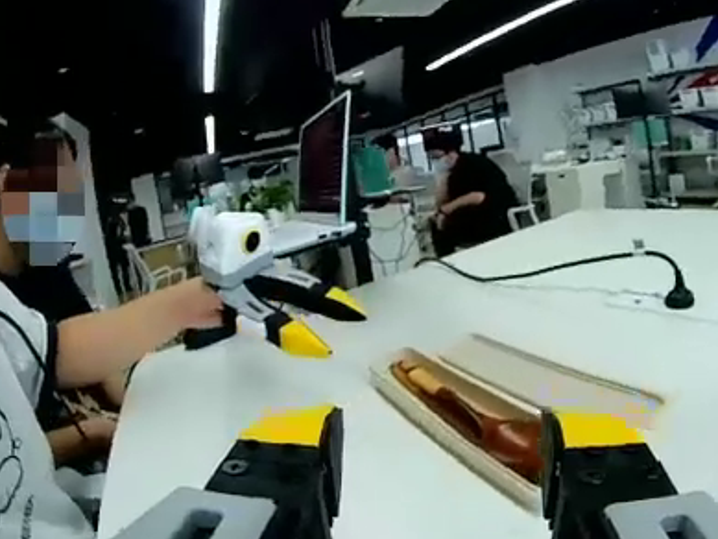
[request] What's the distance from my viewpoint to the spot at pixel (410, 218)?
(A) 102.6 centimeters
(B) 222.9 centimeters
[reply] (B)
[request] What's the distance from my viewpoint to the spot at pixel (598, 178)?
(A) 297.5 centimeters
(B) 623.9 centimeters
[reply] (A)
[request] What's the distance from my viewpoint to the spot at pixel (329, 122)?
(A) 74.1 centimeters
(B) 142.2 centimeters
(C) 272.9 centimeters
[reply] (A)
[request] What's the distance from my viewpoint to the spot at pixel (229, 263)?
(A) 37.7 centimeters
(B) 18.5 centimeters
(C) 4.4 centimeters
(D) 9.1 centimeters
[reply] (A)
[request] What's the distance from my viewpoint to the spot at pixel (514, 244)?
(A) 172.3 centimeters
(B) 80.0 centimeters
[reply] (B)
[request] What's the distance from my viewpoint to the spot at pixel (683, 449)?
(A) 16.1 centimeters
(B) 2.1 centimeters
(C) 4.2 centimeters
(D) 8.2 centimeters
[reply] (A)
